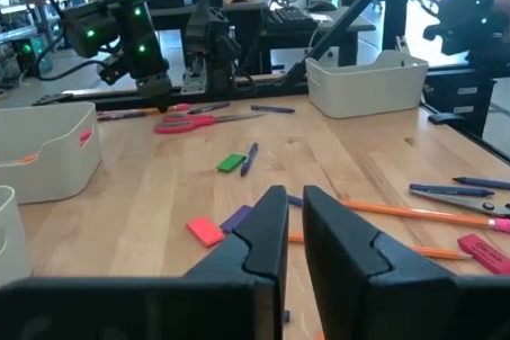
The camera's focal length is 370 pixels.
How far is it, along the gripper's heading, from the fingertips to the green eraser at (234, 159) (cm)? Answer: 36.9 centimeters
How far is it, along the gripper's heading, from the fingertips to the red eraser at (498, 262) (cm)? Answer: 15.6 centimeters
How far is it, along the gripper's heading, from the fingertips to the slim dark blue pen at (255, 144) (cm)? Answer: 41.6 centimeters
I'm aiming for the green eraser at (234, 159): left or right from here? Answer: left
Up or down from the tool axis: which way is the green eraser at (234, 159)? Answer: down
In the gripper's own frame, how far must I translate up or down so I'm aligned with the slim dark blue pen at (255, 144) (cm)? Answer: down 13.7 centimeters
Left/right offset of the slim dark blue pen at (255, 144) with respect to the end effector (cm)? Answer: left 2.2 centimeters
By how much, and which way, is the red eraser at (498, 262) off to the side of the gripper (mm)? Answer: right 189 millimeters
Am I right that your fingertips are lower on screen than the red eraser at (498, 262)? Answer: no
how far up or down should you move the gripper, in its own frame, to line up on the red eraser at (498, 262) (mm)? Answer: down 146 millimeters
